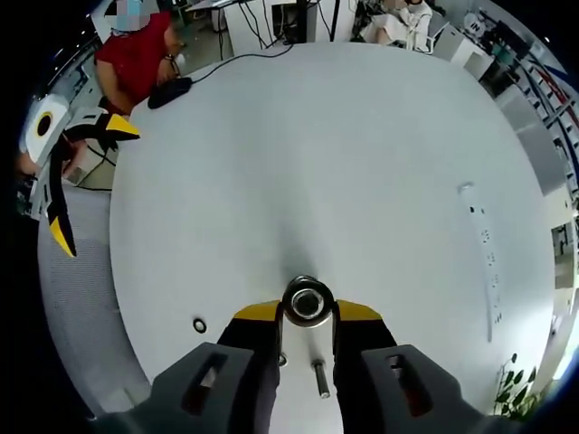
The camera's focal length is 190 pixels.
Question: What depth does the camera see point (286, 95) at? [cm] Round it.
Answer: Approximately 26 cm.

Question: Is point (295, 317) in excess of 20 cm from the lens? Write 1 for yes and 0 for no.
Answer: 0

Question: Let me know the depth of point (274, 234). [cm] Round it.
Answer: Approximately 21 cm.

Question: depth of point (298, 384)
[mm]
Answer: Approximately 163 mm.

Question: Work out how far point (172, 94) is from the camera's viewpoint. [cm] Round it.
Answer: Approximately 26 cm.

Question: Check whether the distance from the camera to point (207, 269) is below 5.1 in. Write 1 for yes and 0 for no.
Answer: 0

